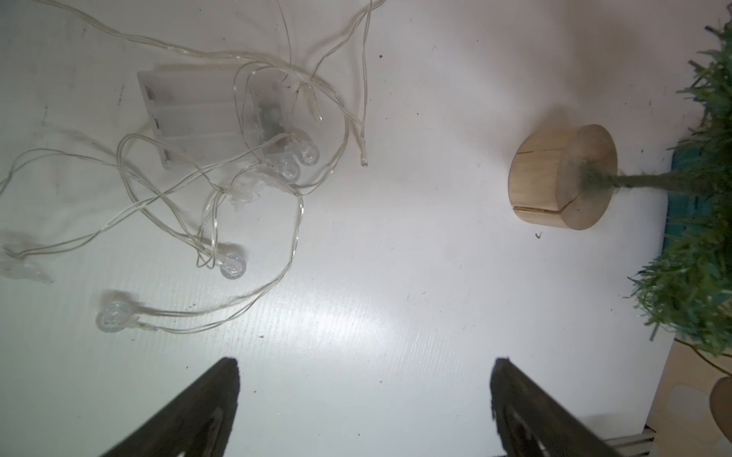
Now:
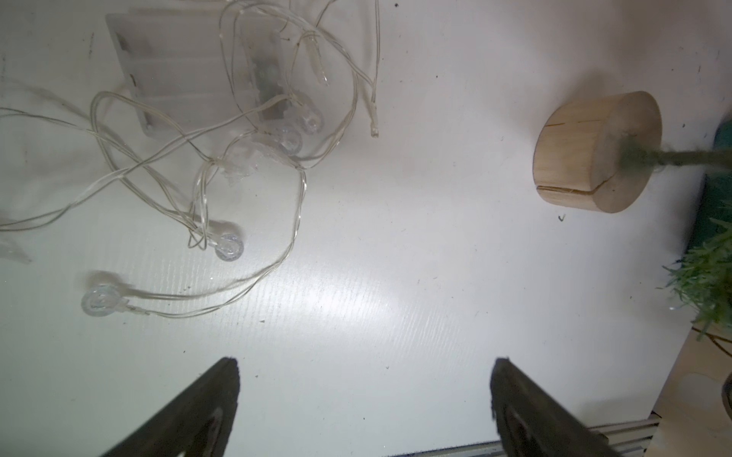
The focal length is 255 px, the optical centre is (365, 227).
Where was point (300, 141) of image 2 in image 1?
[299, 171]
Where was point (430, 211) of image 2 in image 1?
[416, 231]
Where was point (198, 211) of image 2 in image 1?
[207, 234]
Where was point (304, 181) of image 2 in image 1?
[302, 205]
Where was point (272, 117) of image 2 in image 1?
[274, 151]
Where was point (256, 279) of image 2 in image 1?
[257, 296]
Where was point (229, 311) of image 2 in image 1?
[231, 327]
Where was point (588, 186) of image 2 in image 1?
[556, 206]
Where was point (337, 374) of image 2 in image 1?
[332, 389]
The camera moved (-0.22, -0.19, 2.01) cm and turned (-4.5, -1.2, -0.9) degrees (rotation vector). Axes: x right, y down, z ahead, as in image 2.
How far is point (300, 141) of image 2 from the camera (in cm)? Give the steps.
In image 1: (299, 171)
Lens distortion: small
Without the rotation = (299, 171) rotated by (4.5, 1.2, 0.9) degrees = (304, 149)
Disparity in y = 149 - 141 = 8 px, too small to triangulate
Depth ≈ 17.2 cm
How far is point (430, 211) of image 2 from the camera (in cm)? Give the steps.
In image 1: (416, 231)
Lens distortion: small
Without the rotation = (416, 231) rotated by (4.5, 1.2, 0.9) degrees = (422, 212)
Disparity in x = 422 - 430 = -8 px, too small to triangulate
Depth ≈ 21.9 cm
